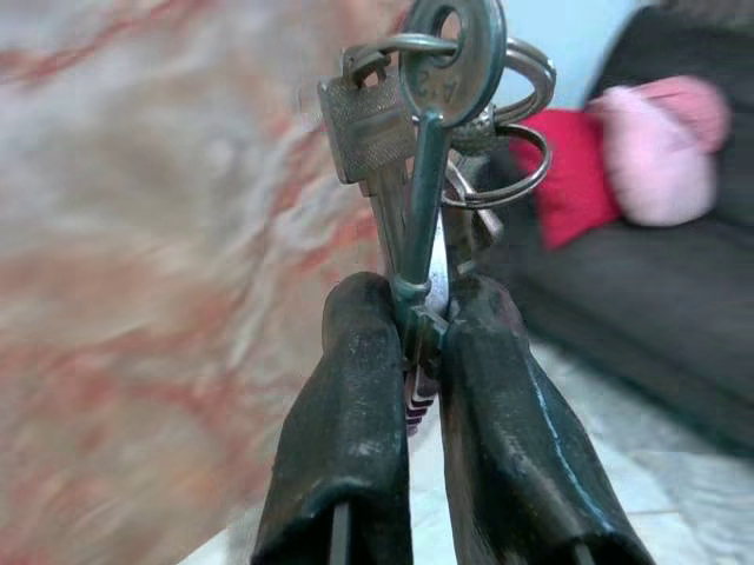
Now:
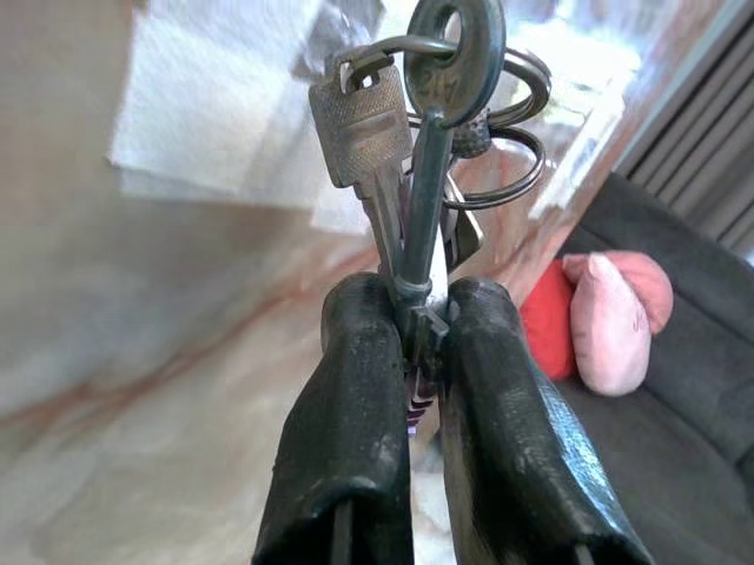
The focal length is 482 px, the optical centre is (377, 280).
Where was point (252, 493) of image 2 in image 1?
[197, 196]
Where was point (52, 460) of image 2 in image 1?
[26, 92]
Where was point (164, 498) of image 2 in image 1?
[115, 157]
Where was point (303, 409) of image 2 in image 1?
on the gripper
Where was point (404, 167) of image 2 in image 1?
moved
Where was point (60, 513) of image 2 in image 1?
[47, 133]
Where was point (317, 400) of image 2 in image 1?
on the gripper
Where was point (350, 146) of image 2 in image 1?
moved
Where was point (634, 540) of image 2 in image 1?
on the gripper
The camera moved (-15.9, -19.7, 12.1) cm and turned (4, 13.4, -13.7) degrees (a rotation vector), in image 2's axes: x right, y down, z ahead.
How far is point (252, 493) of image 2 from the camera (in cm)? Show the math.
Match in image 1: (197, 196)
Lens distortion: small
With the camera's turn undone = (197, 196) rotated by (-4, -13.4, 13.7) degrees = (83, 163)
Disparity in y = 163 - 493 = -330 px
Pixels from centre = 163 - 280 = -117 px
Depth = (focal length × move down - pixels from centre × move ahead) / disparity = (482 × (-19.7) - (-117) × 12.1) / (-330) = (-9495.4 - (-1415.7)) / (-330) = -8079.7 / (-330) = 24.5 cm
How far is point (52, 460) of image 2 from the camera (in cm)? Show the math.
Match in image 1: (26, 92)
Lens distortion: small
With the camera's turn undone = (26, 92) rotated by (-4, -13.4, 13.7) degrees = (-99, -12)
Disparity in y = -12 - 460 = -472 px
Pixels from centre = -12 - 280 = -292 px
Depth = (focal length × move down - pixels from centre × move ahead) / disparity = (482 × (-19.7) - (-292) × 12.1) / (-472) = (-9495.4 - (-3533.2)) / (-472) = -5962.2 / (-472) = 12.6 cm
